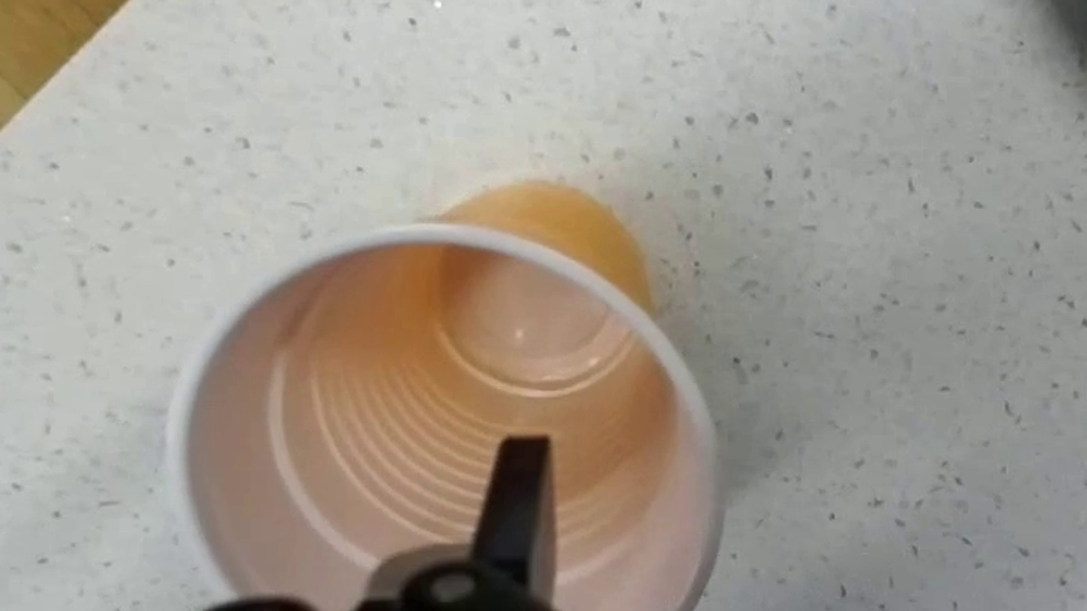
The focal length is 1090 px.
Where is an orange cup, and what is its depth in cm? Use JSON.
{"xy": [457, 336], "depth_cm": 29.6}
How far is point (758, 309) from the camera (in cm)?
29.1
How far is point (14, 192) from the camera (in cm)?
28.8
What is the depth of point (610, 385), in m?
0.292
